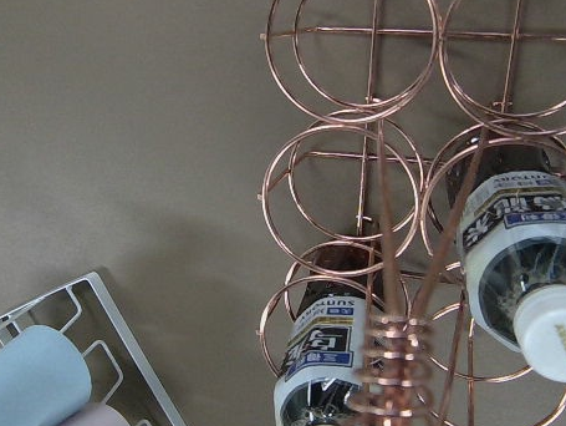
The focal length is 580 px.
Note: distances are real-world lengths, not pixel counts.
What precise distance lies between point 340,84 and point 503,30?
110 mm

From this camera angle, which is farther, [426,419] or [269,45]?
[269,45]

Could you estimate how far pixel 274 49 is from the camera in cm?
41.2

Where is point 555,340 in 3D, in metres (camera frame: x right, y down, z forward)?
(0.095, 0.044, 0.206)

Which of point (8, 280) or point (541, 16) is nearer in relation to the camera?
point (541, 16)

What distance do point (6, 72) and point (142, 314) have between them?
235 millimetres

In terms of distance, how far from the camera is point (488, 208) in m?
0.277

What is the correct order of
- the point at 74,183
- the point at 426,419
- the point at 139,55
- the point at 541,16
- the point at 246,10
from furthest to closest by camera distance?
the point at 74,183, the point at 139,55, the point at 246,10, the point at 541,16, the point at 426,419

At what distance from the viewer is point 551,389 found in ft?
1.430

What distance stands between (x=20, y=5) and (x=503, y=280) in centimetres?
41.5

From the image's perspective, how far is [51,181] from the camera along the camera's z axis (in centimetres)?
49.4

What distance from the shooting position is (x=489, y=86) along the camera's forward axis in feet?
1.260

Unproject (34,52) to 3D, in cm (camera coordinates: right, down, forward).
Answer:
(-20.2, -13.0, 46.2)

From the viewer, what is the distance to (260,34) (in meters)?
0.411

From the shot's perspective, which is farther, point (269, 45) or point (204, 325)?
point (204, 325)

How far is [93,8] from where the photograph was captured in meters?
0.437

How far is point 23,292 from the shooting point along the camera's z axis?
0.539m

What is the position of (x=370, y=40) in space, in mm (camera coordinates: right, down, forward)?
(59, -118, 394)

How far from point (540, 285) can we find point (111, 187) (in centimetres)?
35.7

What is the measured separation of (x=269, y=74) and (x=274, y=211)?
10.4 cm

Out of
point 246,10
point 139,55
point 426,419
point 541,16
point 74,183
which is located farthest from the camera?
point 74,183

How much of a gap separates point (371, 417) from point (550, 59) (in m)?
0.276

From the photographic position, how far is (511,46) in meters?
0.372
